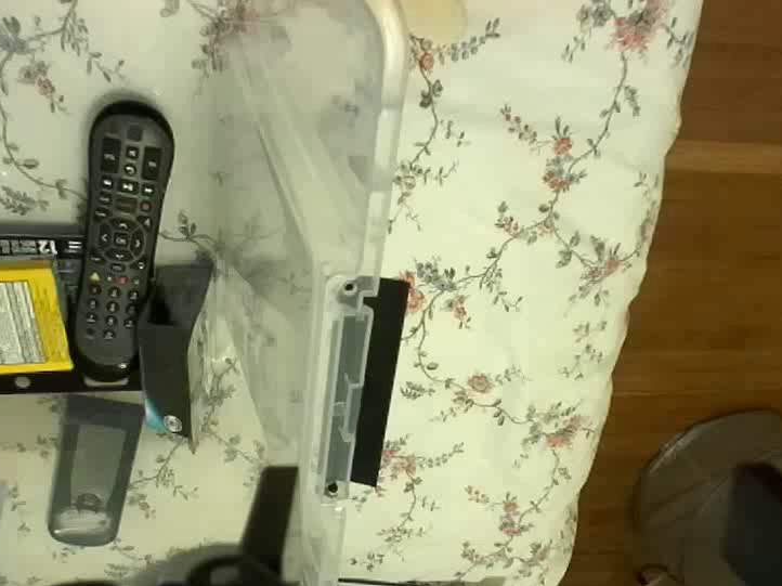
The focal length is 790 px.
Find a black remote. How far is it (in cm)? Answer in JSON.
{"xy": [130, 133], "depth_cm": 50.4}
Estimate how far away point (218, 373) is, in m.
0.65
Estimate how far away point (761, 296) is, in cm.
184.7
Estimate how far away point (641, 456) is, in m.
2.07
